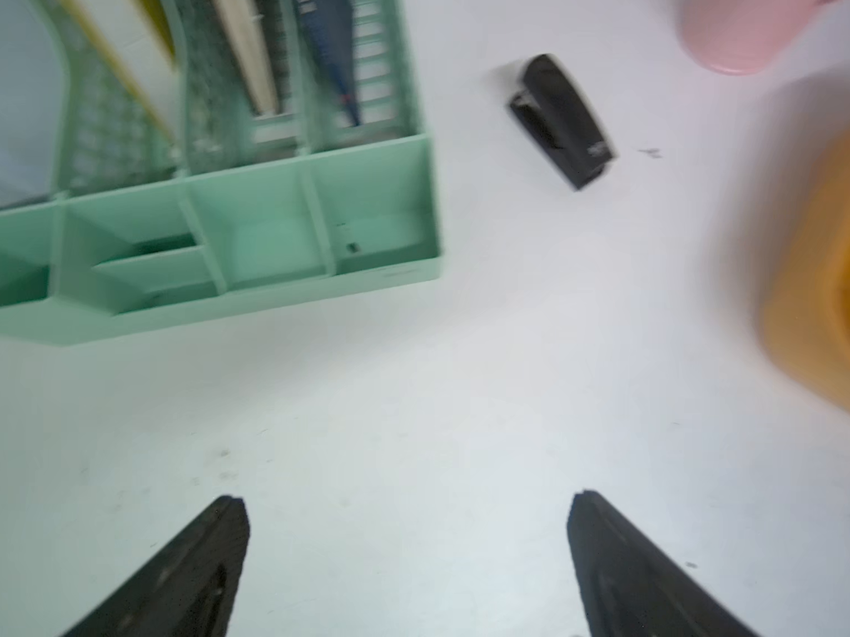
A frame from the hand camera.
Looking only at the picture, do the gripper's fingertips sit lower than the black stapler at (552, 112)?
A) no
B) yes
B)

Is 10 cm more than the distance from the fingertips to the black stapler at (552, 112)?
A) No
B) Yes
A)

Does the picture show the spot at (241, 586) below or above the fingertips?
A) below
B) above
A)

